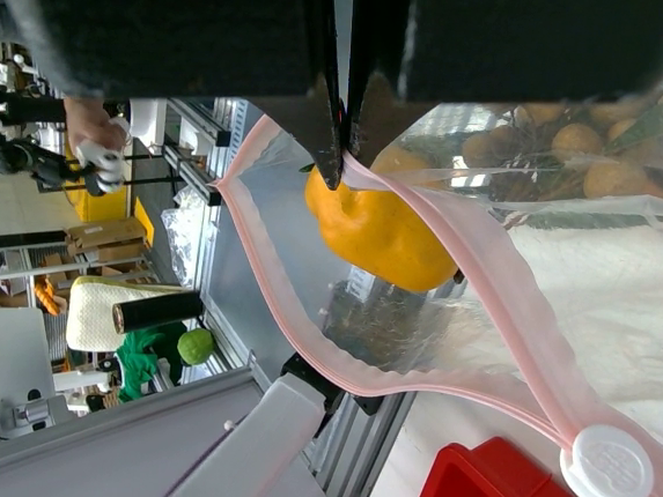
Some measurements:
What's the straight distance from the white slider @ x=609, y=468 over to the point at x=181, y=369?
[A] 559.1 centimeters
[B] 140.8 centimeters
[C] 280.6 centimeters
B
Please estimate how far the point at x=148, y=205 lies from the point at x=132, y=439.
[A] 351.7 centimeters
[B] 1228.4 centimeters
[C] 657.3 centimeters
A
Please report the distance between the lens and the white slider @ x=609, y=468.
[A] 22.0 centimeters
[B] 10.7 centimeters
B
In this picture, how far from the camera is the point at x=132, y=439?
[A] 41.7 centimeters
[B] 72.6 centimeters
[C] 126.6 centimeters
B
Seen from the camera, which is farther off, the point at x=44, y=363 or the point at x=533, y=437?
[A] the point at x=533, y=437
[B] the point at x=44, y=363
B
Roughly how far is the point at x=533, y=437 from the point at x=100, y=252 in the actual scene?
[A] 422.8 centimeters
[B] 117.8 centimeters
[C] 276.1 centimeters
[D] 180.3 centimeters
A
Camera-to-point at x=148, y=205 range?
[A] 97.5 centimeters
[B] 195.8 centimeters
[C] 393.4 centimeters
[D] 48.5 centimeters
C
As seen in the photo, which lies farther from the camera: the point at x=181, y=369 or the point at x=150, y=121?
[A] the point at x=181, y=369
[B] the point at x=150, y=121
A
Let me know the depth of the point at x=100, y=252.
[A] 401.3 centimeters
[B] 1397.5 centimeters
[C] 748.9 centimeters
A
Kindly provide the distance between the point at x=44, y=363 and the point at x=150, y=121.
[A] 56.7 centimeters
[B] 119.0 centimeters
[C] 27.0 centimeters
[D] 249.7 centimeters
A
